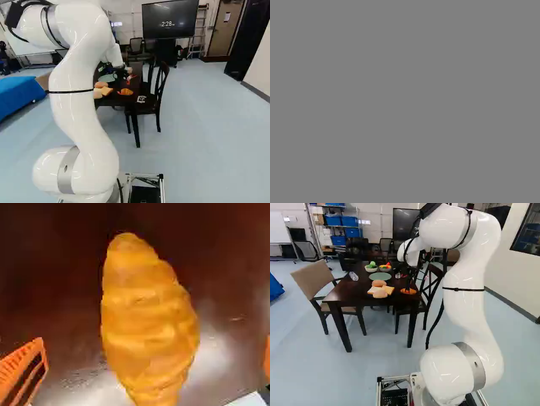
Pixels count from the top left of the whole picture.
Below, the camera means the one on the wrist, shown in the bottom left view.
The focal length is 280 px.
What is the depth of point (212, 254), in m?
0.21
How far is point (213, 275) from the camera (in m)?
0.21
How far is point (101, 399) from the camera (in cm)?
22.7
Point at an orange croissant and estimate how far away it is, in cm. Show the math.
Position in the image: (146, 324)
Edge pixels: (100, 326), (199, 326)
Span in the image = 199 - 100 = 99 px
Real span: about 6.5 cm
Distance from the camera = focal length * real span / span in the image = 280 * 6.5 / 99 = 18.4 cm
